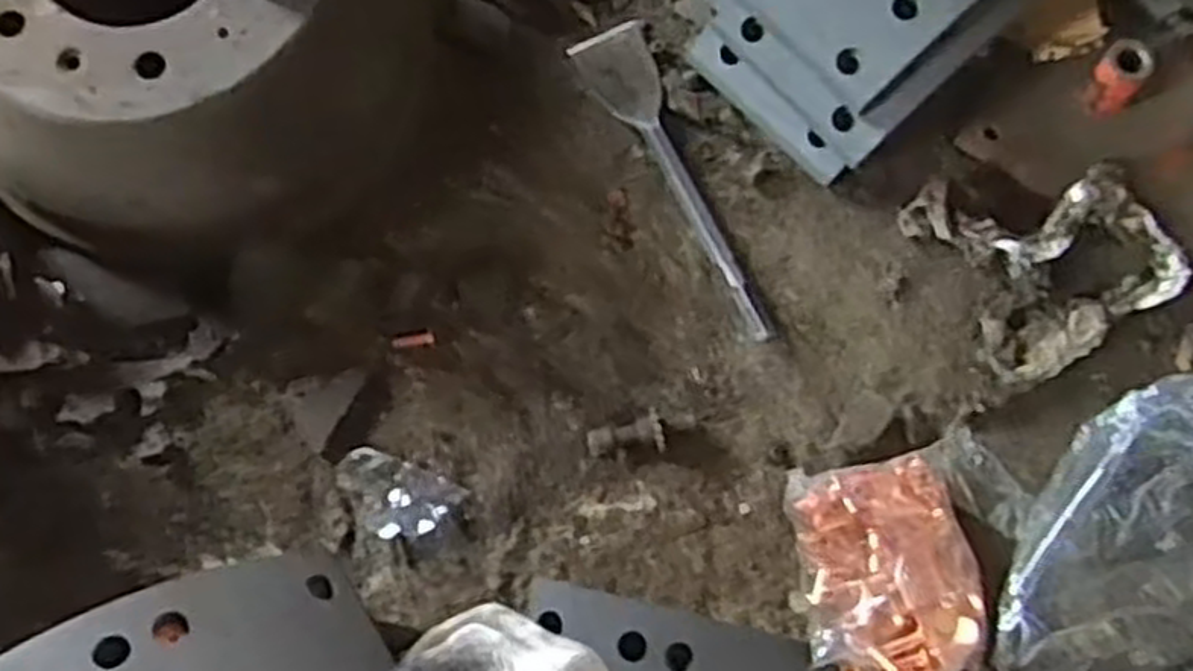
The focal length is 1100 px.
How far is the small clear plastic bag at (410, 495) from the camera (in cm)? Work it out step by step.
Opposite edges: (335, 467), (463, 520)
Real size ≈ 8.2 cm
Size in the image = sqrt((463 - 335)^2 + (520 - 467)^2) = 139 px
Depth = focal length * real size / size in the image = 1100 * 8.2 / 139 = 64.9 cm
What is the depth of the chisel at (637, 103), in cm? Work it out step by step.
Opposite edges: (621, 23), (758, 341)
Real size ≈ 22.2 cm
Size in the image = sqrt((758 - 621)^2 + (341 - 23)^2) = 346 px
Depth = focal length * real size / size in the image = 1100 * 22.2 / 346 = 70.6 cm
